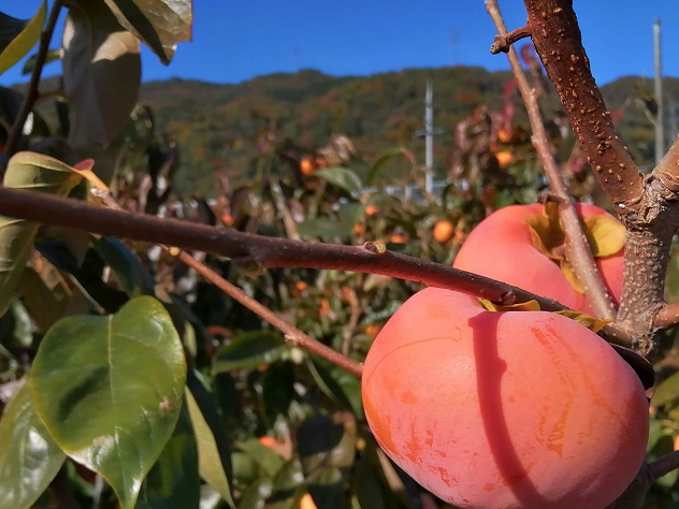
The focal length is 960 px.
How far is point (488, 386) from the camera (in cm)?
32.3
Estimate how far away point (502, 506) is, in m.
0.338
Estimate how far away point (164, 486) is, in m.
0.396
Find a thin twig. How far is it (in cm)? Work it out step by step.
Position in the image: (271, 315)
Edge pixels: (170, 250), (361, 375)
Span in pixels = sqrt((361 - 170)^2 + (375 - 250)^2) = 228 px
Real span: about 10.2 cm
Depth = focal length * real span / span in pixels = 960 * 10.2 / 228 = 42.9 cm
